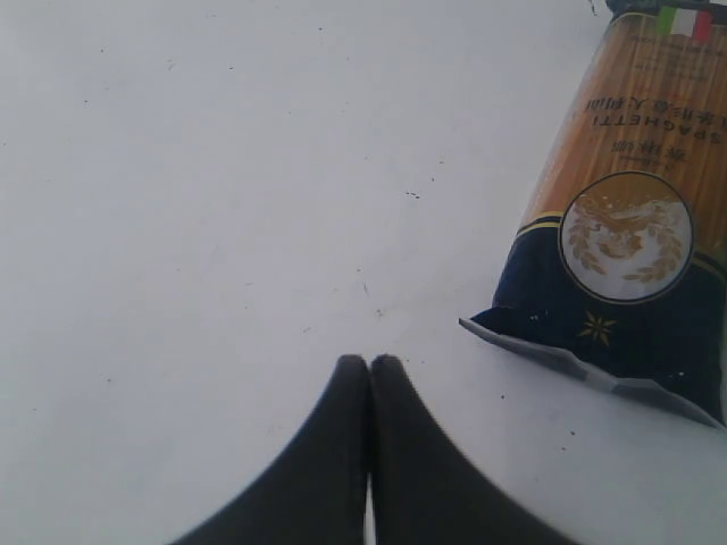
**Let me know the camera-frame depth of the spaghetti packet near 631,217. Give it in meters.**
about 0.249m

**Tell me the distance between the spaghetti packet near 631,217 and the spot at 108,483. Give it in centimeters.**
about 25.0cm

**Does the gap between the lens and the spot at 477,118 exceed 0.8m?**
no

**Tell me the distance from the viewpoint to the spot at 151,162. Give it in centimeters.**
about 37.4cm

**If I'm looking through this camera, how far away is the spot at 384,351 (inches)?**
about 10.0in

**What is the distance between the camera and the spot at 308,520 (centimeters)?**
about 6.3cm

